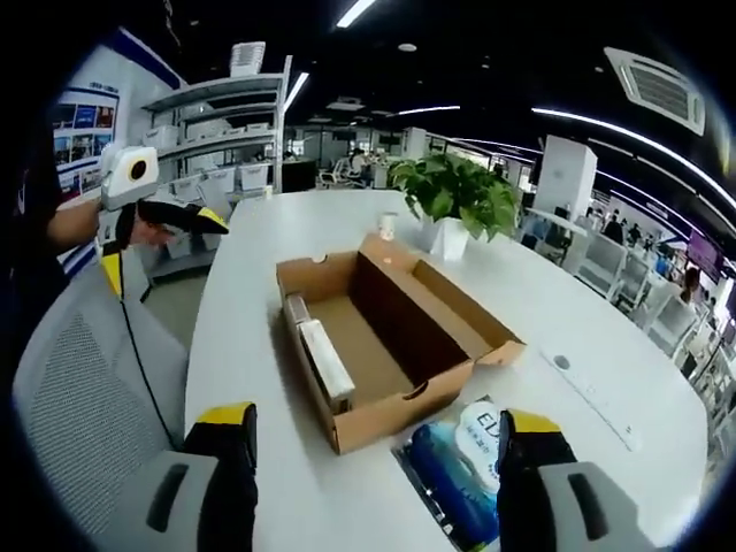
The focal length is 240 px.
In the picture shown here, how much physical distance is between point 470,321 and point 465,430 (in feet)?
0.813

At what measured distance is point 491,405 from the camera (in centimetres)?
21.8

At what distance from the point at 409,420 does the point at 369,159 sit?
6262 millimetres

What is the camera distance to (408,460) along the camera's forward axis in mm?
217

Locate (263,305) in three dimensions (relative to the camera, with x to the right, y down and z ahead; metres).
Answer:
(-0.214, 0.014, 0.419)

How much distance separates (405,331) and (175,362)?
0.356 metres

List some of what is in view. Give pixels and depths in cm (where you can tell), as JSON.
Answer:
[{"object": "white insert", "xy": [327, 360], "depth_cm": 24.9}, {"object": "brown cardboard shoe box", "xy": [385, 334], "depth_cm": 37.7}, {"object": "grey mesh chair", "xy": [81, 391]}, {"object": "soft blue-and-white pack", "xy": [460, 459], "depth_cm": 16.7}, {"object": "potted plant", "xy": [454, 196], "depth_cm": 55.8}, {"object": "white strip", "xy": [592, 397]}]

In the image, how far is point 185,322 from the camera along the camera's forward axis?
1.356m

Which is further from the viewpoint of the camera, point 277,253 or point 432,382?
point 277,253

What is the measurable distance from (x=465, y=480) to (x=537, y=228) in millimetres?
4482

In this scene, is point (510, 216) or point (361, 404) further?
point (510, 216)

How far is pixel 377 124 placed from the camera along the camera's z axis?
528.9cm

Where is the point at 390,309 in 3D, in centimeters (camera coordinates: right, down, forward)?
(1.8, 1.8, 36.4)

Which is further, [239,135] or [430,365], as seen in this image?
[239,135]

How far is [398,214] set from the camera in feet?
3.586

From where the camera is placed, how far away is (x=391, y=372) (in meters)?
0.323

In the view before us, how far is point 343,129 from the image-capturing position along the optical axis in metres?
5.187

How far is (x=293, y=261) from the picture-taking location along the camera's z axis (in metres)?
0.384
